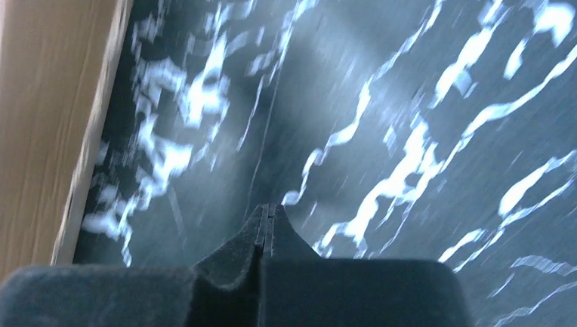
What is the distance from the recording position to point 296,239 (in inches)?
3.86

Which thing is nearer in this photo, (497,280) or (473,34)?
(473,34)

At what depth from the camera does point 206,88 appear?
0.483ft

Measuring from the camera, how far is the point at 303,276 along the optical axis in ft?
0.106

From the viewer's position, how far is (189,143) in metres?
0.154

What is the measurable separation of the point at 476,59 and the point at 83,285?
0.164m

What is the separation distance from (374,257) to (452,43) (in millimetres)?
112

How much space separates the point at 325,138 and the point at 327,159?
0.010 meters

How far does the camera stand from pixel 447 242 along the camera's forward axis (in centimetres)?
17.1

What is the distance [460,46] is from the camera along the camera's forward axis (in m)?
0.143

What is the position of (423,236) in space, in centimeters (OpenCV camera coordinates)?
(7.0, 3.8, 17.0)

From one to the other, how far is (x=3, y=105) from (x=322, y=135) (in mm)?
126

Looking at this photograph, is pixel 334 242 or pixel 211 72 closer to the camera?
pixel 211 72

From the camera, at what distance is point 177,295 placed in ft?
0.103

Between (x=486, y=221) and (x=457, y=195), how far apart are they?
2.3 cm

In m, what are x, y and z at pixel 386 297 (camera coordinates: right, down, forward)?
(0.009, 0.013, 0.031)

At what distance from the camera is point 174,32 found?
14.0 centimetres

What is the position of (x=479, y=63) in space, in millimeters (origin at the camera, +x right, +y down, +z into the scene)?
(84, -44, 145)

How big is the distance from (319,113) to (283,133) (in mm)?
19

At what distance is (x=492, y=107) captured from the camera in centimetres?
15.1
